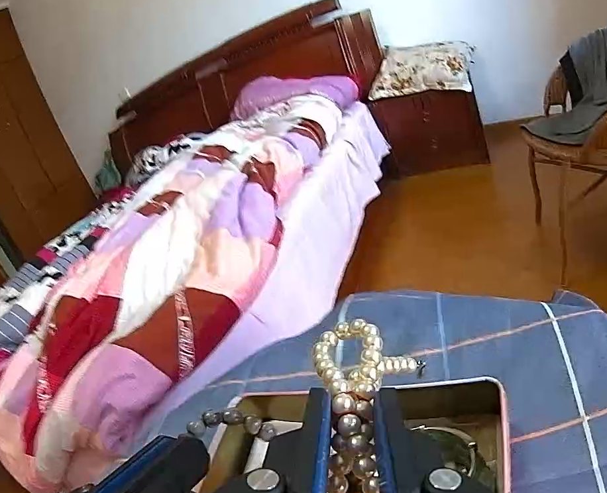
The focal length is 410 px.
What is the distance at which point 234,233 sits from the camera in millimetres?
866

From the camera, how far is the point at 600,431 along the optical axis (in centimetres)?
18.2

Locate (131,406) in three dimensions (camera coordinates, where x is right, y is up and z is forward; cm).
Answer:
(-27.0, -23.5, 55.0)

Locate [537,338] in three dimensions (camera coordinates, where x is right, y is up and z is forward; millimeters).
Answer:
(172, -66, 260)

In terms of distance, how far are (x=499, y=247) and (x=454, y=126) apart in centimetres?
78.4

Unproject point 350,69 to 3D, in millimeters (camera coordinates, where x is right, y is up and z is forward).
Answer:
(224, 927, 1968)

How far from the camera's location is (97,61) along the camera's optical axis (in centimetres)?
263.4

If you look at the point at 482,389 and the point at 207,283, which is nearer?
the point at 482,389

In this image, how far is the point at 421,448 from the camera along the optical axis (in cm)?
8.2

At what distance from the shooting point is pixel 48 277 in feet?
3.942

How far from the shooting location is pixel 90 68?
2685 mm

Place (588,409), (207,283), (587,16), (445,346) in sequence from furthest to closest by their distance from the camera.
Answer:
1. (587,16)
2. (207,283)
3. (445,346)
4. (588,409)

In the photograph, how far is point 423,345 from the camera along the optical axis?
1.008 feet

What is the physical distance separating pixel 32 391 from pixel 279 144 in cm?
98.8

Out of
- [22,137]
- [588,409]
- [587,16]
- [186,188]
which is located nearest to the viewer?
[588,409]

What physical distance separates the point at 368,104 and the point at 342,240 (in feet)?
3.127

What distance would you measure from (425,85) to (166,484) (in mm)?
1955

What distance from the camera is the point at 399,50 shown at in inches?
75.56

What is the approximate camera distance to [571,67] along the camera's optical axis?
1.036 m

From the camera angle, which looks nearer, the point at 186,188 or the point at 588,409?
the point at 588,409

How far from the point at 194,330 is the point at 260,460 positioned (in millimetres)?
409

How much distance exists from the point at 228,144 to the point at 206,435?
155.1 centimetres
